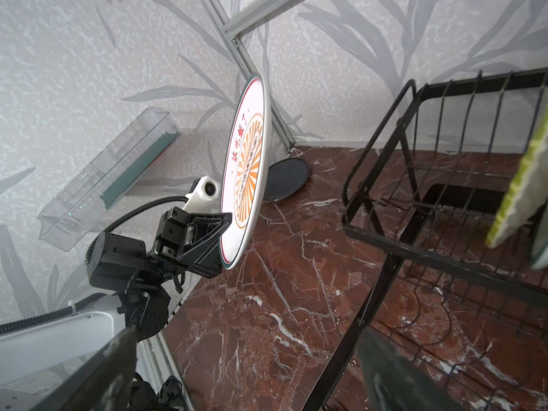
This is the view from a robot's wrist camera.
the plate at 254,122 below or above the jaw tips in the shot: above
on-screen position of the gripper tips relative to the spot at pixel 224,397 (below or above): above
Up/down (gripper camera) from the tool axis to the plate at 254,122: up
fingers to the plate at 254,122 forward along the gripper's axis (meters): 0.195
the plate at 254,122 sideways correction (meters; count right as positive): 0.007
